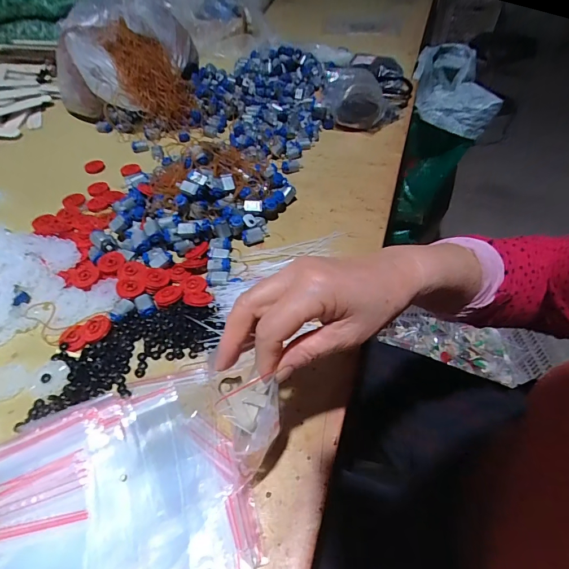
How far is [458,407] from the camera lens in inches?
19.33

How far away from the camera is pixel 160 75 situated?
67.3 cm

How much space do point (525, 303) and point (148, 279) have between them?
399 mm

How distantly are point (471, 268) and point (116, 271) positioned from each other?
39.3 cm

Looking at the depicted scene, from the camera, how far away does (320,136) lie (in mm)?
679

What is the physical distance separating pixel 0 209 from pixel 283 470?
56.4cm

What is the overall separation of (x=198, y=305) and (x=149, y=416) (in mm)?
122

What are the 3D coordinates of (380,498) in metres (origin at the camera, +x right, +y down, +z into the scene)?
(0.106, 0.237, 0.415)

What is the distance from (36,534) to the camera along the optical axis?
285 mm

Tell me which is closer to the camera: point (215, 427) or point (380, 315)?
point (380, 315)

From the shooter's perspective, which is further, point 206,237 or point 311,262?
point 206,237

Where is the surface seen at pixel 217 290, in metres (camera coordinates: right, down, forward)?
(-0.077, 0.007, 0.431)

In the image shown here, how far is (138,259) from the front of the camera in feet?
1.581

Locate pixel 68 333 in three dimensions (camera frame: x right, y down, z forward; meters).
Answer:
(-0.237, 0.054, 0.409)

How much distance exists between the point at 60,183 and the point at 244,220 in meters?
0.332

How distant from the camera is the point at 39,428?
332 millimetres

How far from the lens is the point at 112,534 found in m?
0.286

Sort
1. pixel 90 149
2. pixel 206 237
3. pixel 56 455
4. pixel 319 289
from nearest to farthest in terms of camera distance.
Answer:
pixel 319 289, pixel 56 455, pixel 206 237, pixel 90 149

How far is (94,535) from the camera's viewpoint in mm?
284

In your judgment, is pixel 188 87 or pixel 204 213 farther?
pixel 188 87

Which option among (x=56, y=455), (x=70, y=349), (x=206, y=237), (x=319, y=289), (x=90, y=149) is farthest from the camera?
(x=90, y=149)

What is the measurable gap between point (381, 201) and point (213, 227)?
0.823 ft

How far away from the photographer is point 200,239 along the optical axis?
0.484 meters
